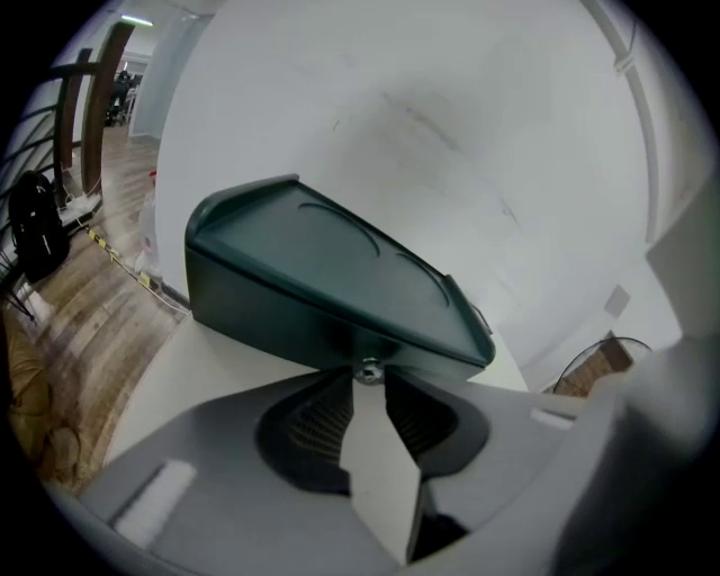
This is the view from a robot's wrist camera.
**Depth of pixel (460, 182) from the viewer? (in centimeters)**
32.6 cm.

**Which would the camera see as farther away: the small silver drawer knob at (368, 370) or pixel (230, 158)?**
Pixel (230, 158).

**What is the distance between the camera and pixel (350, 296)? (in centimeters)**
9.2 cm.

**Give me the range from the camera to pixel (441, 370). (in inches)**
5.2 in.

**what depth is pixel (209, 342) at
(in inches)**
4.7 in.

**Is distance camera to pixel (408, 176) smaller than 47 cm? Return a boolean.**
True

